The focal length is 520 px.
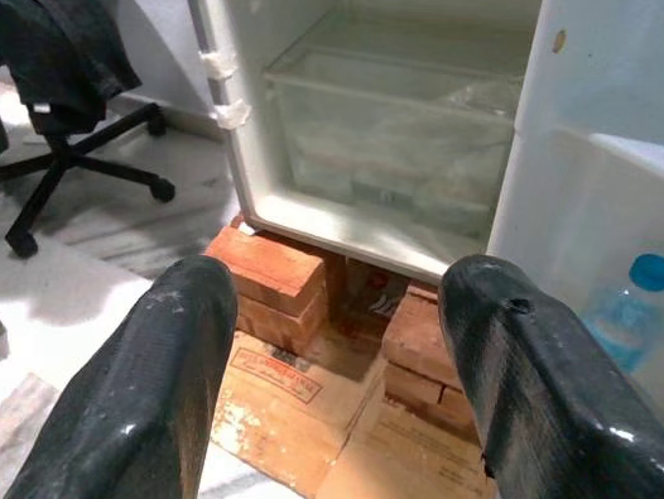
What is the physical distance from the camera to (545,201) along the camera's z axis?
0.44 meters

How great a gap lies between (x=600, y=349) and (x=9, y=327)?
1.21 metres

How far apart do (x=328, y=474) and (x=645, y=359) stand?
1.670 ft

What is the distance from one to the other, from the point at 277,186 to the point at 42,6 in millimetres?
523

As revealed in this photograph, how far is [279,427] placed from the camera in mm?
851

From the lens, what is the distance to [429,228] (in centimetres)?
80.2

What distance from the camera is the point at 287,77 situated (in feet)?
2.43

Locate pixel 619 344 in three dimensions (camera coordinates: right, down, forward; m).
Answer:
(0.252, 0.083, 0.458)

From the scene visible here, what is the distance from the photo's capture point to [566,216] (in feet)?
1.48

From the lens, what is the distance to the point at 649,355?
1.493ft

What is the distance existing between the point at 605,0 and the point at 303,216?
56.9 centimetres

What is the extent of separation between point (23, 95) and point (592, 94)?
90.4cm

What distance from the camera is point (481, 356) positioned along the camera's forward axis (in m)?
0.08

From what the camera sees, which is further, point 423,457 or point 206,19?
point 423,457

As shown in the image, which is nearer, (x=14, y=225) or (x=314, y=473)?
(x=314, y=473)

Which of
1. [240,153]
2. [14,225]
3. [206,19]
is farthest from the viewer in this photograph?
[14,225]

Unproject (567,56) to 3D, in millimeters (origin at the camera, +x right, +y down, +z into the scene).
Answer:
(157, -129, 350)

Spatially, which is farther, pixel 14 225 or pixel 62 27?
pixel 14 225

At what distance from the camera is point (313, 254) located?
0.85 m

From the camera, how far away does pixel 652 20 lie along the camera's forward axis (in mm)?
347

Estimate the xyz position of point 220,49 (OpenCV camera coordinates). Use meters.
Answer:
(-0.144, -0.256, 0.652)

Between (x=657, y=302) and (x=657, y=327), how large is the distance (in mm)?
29

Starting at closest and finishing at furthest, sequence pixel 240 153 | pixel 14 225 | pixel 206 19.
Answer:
pixel 206 19 → pixel 240 153 → pixel 14 225
